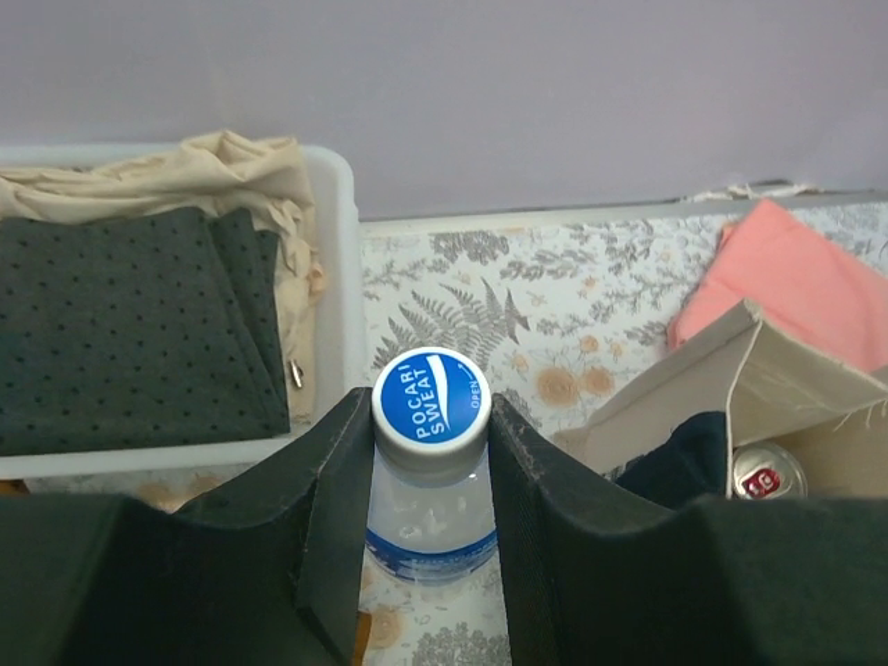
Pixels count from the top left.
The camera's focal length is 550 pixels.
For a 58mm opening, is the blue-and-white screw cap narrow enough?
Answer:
yes
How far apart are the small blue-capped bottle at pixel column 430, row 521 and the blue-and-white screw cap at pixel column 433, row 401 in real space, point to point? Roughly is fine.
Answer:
around 38mm
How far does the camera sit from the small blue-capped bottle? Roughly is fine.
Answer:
around 143mm
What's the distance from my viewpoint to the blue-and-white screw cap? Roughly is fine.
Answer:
around 125mm
